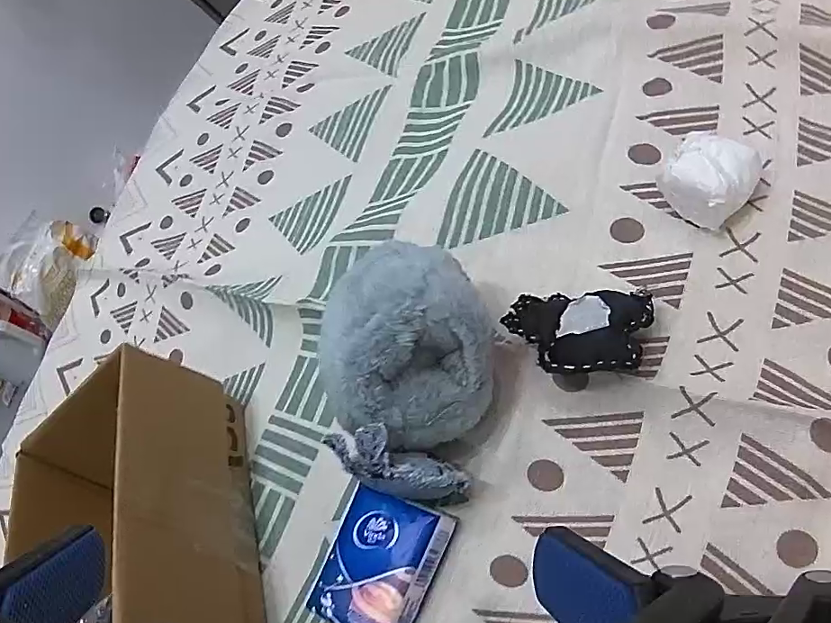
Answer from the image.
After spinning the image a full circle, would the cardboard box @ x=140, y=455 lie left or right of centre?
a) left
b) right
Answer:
a)
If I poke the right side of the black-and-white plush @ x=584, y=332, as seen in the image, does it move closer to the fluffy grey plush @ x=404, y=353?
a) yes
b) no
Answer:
a)
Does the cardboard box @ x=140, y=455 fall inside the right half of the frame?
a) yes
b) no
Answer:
b)
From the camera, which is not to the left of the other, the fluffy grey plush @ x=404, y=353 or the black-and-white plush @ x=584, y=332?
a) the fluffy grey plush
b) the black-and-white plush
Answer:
b)
